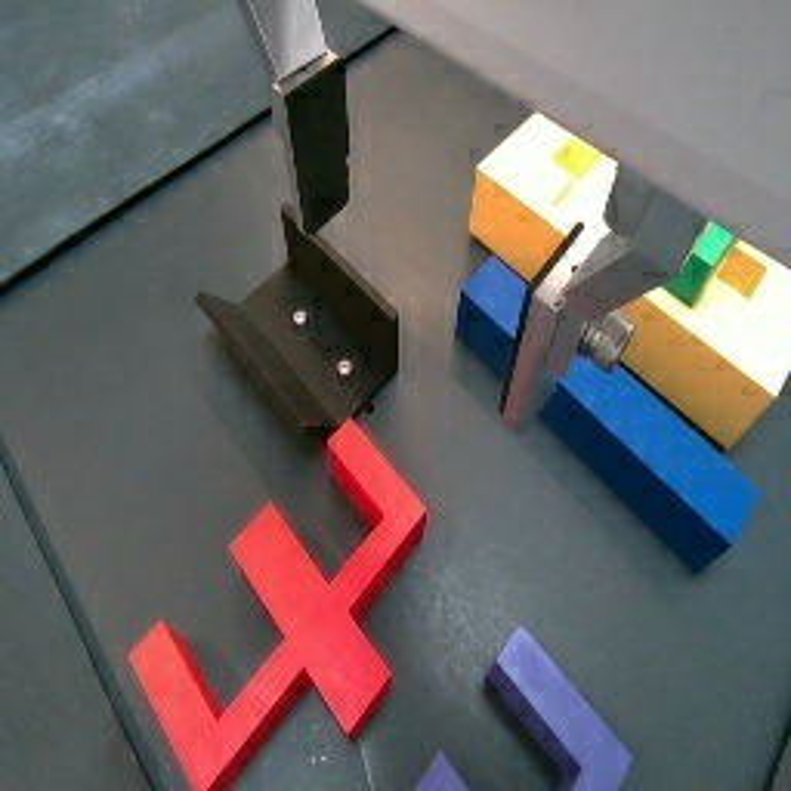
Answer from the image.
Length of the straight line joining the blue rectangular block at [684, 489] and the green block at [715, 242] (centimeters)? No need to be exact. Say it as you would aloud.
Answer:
twelve centimetres
